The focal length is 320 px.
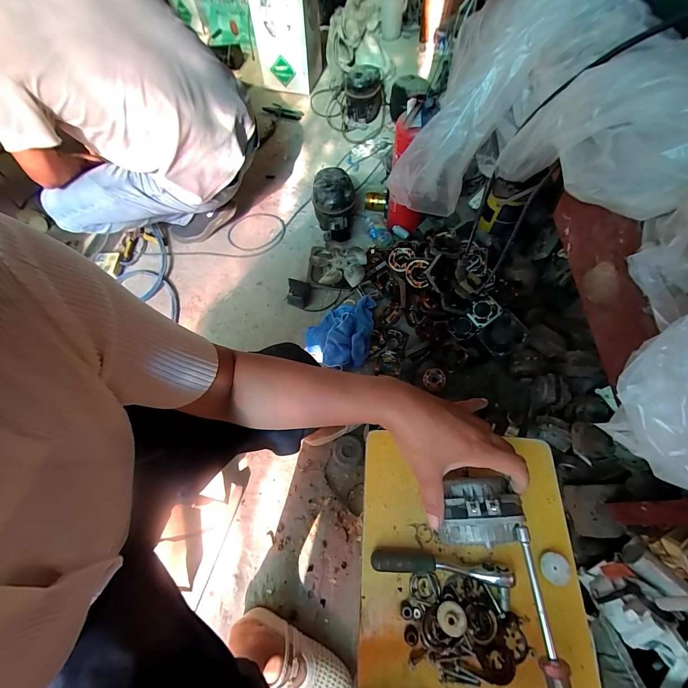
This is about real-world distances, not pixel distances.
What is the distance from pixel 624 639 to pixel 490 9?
3.637 feet

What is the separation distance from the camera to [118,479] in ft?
0.943

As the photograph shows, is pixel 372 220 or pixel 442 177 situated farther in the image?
pixel 372 220

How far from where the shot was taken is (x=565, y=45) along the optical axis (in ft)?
1.203

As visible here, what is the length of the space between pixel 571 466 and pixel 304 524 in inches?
25.98

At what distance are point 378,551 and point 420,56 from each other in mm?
2383

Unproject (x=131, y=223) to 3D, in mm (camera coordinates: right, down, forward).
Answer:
(-631, -357, 935)

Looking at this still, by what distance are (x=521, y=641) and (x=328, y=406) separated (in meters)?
0.316

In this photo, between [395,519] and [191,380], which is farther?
[395,519]

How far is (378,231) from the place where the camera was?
109.1cm

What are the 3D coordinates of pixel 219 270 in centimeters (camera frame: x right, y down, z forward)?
(-43.4, -25.8, 109.9)

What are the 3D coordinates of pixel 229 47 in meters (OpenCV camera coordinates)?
(-0.554, -1.437, 1.528)

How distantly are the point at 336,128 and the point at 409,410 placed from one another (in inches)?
60.40

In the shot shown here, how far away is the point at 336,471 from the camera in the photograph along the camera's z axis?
0.809 metres

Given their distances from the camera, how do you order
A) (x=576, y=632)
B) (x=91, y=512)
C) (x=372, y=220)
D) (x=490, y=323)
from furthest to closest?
(x=372, y=220) → (x=490, y=323) → (x=576, y=632) → (x=91, y=512)

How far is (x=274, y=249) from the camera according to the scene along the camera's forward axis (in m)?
1.145

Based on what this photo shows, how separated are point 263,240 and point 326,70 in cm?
107.4

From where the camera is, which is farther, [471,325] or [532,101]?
[471,325]

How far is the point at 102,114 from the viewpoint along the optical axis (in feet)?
2.465

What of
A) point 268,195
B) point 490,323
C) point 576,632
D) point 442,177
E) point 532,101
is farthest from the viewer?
point 268,195

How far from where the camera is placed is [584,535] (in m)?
0.708

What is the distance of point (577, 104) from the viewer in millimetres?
326

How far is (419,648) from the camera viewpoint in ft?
1.067
